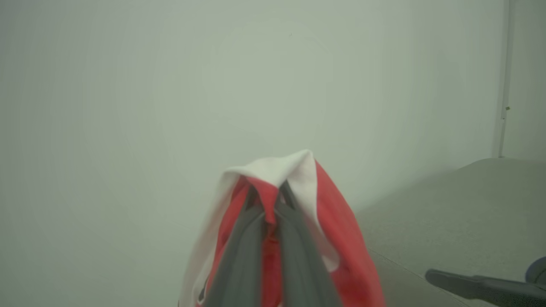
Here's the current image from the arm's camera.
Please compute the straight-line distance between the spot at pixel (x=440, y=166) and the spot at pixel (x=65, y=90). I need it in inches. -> 59.1 in
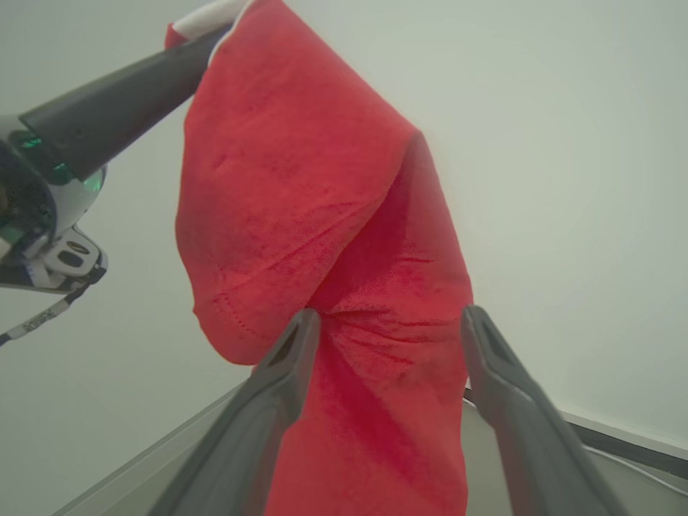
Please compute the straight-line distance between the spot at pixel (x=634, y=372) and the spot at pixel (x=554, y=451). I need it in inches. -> 25.7 in
